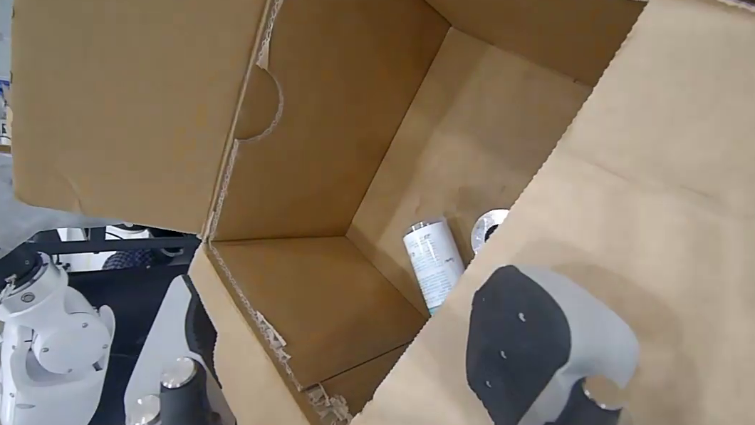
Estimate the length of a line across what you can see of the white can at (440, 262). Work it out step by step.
Actual size ≈ 3.9 cm
Opposite edges: (413, 272), (460, 255)
Size in pixels = √((460 - 413)² + (272 - 255)²) = 50 px
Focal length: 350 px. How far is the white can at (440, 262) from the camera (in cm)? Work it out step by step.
Distance from the camera = focal length × actual size / size in pixels = 350 × 3.9 / 50 = 27.3 cm
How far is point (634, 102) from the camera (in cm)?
9.4
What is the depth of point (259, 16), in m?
0.20
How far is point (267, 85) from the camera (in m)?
0.23
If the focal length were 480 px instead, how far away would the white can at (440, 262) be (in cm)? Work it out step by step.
Distance from the camera = focal length × actual size / size in pixels = 480 × 3.9 / 50 = 37.4 cm
